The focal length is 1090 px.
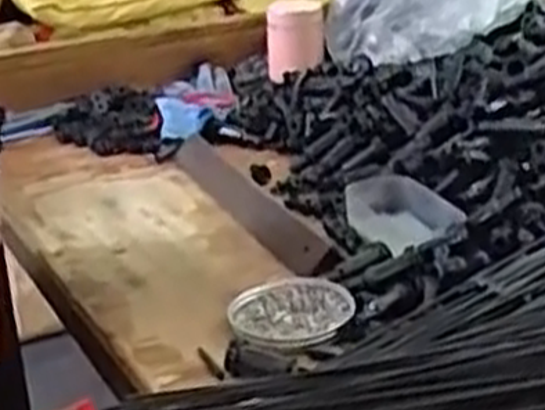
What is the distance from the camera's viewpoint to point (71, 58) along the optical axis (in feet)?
4.065

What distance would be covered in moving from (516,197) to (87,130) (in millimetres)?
537

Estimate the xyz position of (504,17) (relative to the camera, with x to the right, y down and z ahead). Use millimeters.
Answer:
(252, -204, 1189)

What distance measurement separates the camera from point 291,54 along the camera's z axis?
4.087 ft

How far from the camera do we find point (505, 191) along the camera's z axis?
85.3cm

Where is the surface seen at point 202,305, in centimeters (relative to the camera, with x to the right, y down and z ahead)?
(-5.2, 7.5, 81.4)

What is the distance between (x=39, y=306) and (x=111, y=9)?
645 mm

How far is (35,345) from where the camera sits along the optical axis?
2.278 metres

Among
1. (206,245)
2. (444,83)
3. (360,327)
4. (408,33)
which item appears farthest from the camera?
(408,33)

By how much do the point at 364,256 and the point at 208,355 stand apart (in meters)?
0.154

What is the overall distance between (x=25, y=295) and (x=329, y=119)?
3.722 ft

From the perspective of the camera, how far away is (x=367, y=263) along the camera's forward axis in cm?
83.5

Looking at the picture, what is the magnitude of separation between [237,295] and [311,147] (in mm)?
288

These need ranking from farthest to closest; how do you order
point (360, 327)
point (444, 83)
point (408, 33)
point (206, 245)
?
1. point (408, 33)
2. point (444, 83)
3. point (206, 245)
4. point (360, 327)

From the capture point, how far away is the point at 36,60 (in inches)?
47.83

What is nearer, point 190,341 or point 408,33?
point 190,341

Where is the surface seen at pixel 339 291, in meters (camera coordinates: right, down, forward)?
(0.050, 0.064, 0.809)

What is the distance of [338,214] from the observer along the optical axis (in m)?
0.952

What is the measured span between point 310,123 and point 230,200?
15.5 centimetres

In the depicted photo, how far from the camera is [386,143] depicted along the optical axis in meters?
1.007

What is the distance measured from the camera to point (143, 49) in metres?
1.270

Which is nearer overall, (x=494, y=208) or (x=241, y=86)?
(x=494, y=208)

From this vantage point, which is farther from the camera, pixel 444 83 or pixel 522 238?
pixel 444 83
